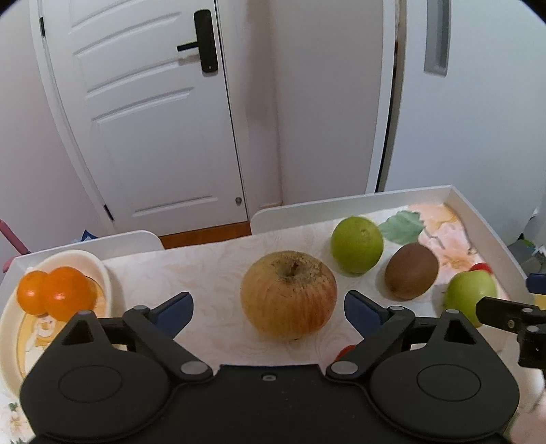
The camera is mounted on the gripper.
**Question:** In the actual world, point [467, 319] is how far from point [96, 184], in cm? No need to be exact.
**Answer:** 142 cm.

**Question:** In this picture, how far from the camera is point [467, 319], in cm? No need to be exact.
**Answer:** 7 cm.

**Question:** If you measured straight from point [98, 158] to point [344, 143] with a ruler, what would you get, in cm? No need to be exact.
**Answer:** 113 cm.

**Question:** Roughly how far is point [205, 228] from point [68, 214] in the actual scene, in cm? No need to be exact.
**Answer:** 77 cm.

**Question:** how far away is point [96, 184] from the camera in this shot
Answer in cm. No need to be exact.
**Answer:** 107 cm.

